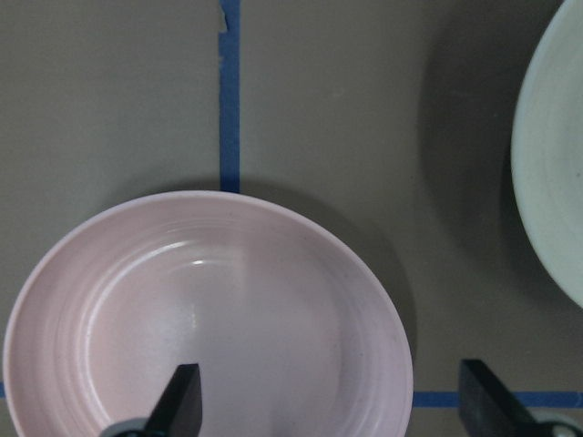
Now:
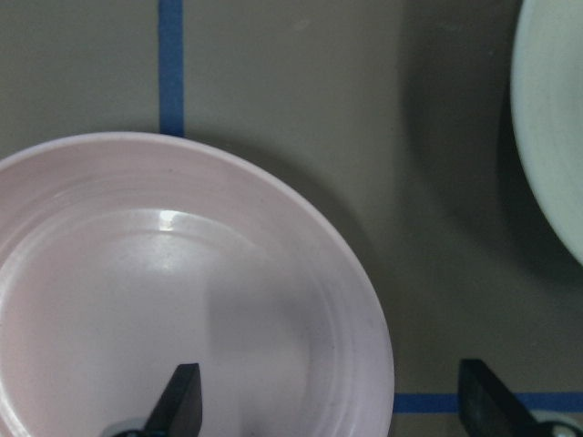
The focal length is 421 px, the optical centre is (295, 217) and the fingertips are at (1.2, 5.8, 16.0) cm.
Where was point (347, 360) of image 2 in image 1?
[373, 365]
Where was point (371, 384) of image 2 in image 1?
[396, 386]
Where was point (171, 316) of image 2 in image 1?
[228, 329]
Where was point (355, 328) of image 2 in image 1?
[381, 340]
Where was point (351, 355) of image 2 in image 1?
[376, 361]
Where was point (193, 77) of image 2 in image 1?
[248, 138]
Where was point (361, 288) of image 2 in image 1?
[385, 307]
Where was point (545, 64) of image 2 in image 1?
[543, 125]
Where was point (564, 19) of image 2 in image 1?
[559, 88]
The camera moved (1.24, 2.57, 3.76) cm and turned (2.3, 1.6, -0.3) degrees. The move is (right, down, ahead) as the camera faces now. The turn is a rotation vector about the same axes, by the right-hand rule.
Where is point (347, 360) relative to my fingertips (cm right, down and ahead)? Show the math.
In image 1: (373, 365)
Lens distortion: small
With the camera's turn undone = (373, 365) rotated by (-2.3, -1.6, 0.3) degrees = (361, 384)
Shift in y = 384 - 360 = 24 px
Pixels from centre = 384 - 217 = 167 px
Depth = (focal length * move down - pixels from centre * move ahead) / shift = (421 * 2.57 - 167 * 3.76) / 24 = (1081.97 - 627.92) / 24 = 454.05 / 24 = 18.9 cm
Right of the camera = (x - centre x) * depth / focal length = (347 - 295) * 18.9 / 421 = 2.3 cm
Down from the camera = (y - centre y) * depth / focal length = (360 - 217) * 18.9 / 421 = 6.4 cm
From the fingertips = (right, down, depth) - fingertips = (2.3, 6.4, 18.9) - (1.2, 5.8, 16.0) = (1.1, 0.6, 2.9) cm
Between the fingers? no
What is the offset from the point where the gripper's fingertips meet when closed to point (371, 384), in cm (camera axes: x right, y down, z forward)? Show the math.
In image 1: (396, 386)
Lens distortion: small
With the camera's turn undone = (396, 386) rotated by (-2.3, -1.6, 0.3) degrees = (384, 405)
Shift in y = 405 - 384 = 21 px
Pixels from centre = 405 - 217 = 188 px
Depth = (focal length * move down - pixels from centre * move ahead) / shift = (421 * 2.57 - 188 * 3.76) / 21 = (1081.97 - 706.88) / 21 = 375.09 / 21 = 17.9 cm
Right of the camera = (x - centre x) * depth / focal length = (371 - 295) * 17.9 / 421 = 3.2 cm
Down from the camera = (y - centre y) * depth / focal length = (384 - 217) * 17.9 / 421 = 7.1 cm
From the fingertips = (right, down, depth) - fingertips = (3.2, 7.1, 17.9) - (1.2, 5.8, 16.0) = (2.0, 1.3, 1.9) cm
Between the fingers? no
